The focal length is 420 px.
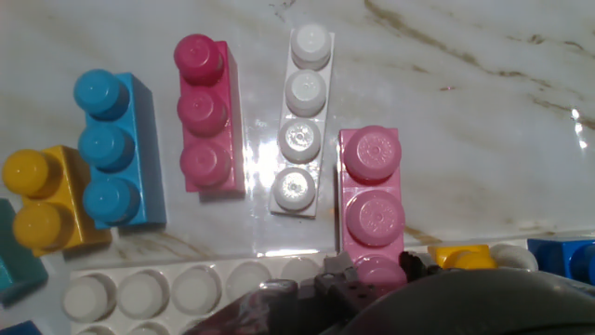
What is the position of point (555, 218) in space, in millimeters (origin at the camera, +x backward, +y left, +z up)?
(-293, -174, -33)

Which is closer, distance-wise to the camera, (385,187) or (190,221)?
(385,187)

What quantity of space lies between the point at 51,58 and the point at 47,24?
0.026 m

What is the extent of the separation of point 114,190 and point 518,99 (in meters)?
0.275

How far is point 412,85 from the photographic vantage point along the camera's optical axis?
30.4 cm

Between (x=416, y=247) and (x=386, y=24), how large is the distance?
0.531 ft

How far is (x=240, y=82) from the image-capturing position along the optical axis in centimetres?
30.4

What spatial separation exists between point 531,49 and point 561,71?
0.026 m

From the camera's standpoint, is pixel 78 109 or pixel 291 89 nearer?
pixel 291 89

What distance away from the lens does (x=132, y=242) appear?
28.8cm

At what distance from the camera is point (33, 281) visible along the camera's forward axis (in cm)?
27.1

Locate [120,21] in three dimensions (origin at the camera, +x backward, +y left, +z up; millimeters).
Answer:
(-308, 134, 108)

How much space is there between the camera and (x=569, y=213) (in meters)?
0.293

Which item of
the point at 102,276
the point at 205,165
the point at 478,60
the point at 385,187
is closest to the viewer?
the point at 385,187

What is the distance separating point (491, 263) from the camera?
232 millimetres

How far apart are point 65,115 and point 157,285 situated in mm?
143

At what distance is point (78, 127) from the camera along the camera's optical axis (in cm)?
29.8

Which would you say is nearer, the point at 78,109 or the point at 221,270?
the point at 221,270

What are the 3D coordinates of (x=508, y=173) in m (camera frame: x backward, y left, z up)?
(-0.297, -0.143, -0.002)

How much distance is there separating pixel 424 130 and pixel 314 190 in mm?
98

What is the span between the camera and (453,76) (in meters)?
0.305

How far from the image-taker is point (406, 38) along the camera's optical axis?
0.308 meters

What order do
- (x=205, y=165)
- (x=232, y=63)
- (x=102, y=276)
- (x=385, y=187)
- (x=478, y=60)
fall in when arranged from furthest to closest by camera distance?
(x=478, y=60) > (x=232, y=63) > (x=102, y=276) > (x=205, y=165) > (x=385, y=187)
